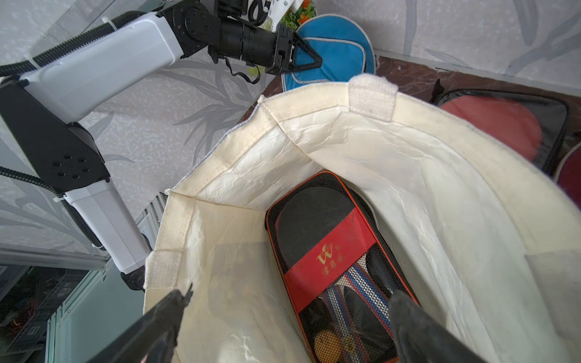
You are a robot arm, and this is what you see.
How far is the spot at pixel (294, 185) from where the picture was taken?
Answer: around 39.1 centimeters
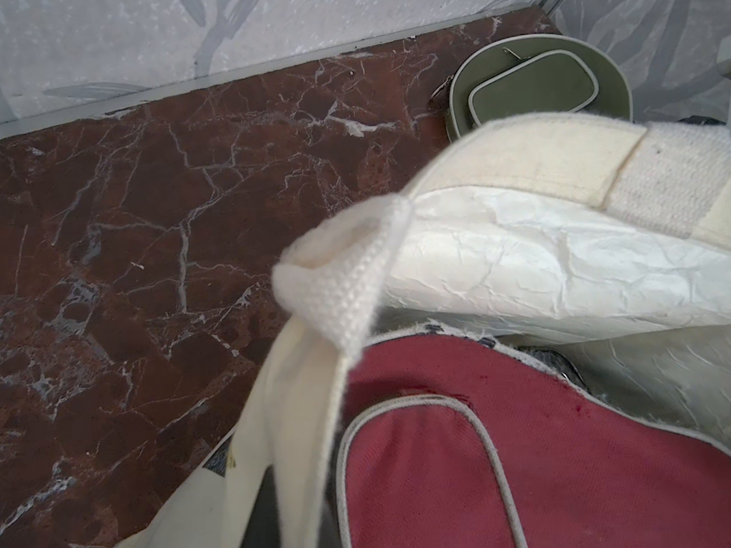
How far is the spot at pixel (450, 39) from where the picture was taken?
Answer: around 57.2 centimeters
